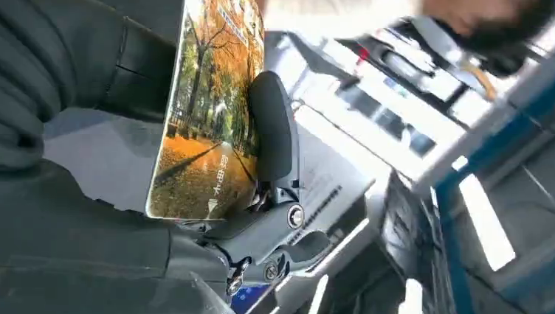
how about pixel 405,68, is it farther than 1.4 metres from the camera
Yep.
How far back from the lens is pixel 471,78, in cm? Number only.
166.5
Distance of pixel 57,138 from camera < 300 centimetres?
Yep.
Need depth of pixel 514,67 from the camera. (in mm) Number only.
1692
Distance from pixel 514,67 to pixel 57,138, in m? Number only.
2.394
